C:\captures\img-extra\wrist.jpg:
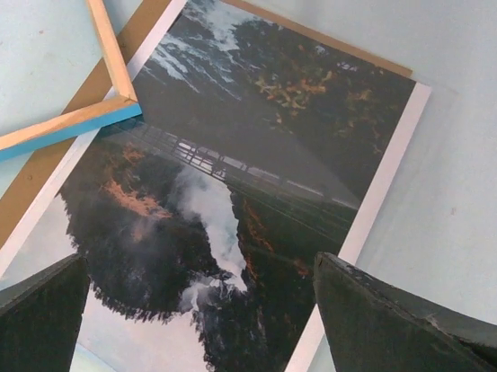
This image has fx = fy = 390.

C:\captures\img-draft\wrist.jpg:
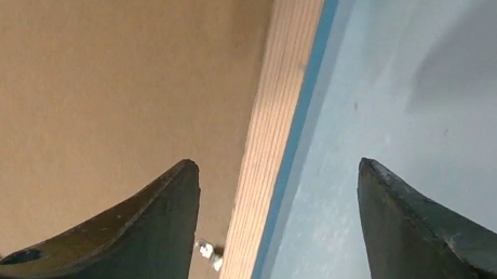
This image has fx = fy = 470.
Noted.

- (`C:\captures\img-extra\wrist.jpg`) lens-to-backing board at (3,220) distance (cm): 38
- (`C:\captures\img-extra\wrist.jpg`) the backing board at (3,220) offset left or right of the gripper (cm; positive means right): -19
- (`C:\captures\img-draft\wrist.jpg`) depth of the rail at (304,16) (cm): 14
